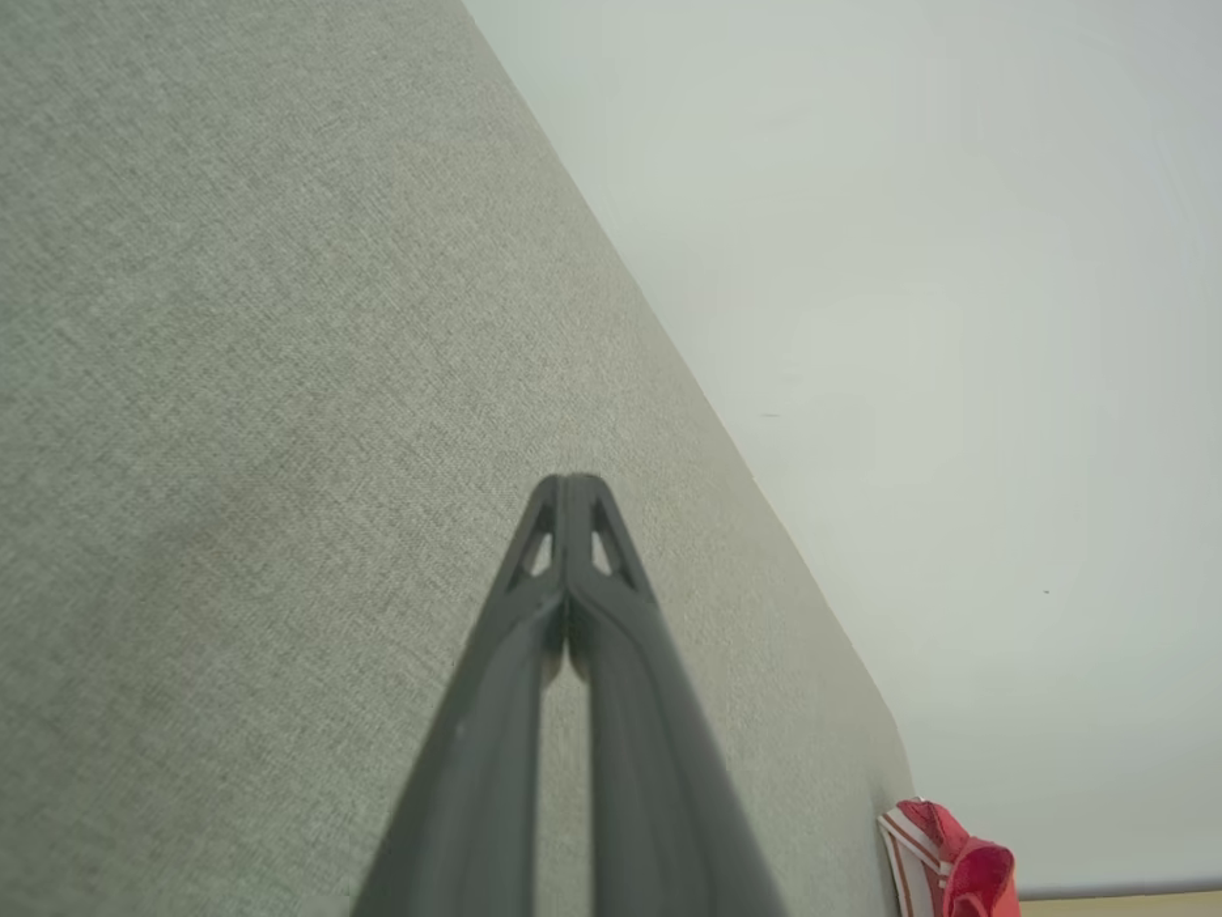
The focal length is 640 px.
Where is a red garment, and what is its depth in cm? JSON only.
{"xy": [951, 869], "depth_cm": 39.4}
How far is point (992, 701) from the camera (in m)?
0.893
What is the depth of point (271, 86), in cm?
17.9
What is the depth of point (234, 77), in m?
0.169
